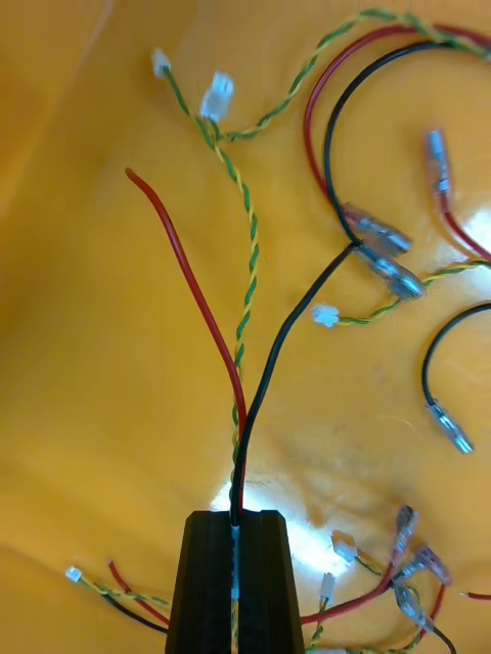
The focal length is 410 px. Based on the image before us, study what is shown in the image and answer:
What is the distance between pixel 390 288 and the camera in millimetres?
122

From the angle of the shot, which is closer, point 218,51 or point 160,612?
point 218,51

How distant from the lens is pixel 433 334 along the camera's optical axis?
130 millimetres

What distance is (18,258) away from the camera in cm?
12.5

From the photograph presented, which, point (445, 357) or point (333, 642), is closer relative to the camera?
point (445, 357)

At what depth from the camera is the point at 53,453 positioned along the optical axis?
151mm

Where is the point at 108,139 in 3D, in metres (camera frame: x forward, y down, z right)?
(0.112, -0.053, -0.036)

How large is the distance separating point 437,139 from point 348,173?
24mm

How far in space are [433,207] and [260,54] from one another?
64mm

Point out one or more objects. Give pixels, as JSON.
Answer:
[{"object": "cables", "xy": [238, 470]}]

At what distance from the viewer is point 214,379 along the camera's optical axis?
0.138 meters

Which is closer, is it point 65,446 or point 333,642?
point 65,446

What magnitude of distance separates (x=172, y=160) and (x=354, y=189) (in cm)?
5.2

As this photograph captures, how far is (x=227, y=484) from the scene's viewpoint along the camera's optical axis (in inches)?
6.04

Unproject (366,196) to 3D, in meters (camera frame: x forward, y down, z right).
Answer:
(0.115, -0.037, 0.037)

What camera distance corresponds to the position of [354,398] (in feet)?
0.455

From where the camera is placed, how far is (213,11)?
0.332 ft

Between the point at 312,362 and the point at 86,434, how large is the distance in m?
0.086
